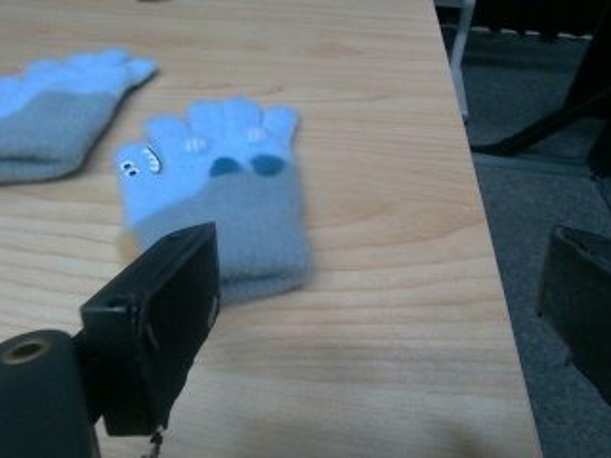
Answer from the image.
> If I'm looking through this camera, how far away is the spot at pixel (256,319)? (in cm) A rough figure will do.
14 cm.
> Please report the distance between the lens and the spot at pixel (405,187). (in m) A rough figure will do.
0.19 m.
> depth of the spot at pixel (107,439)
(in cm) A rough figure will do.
10 cm.
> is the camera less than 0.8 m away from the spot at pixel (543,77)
No.
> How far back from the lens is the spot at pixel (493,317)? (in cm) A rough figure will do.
14 cm.
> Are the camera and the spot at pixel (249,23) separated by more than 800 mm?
No.
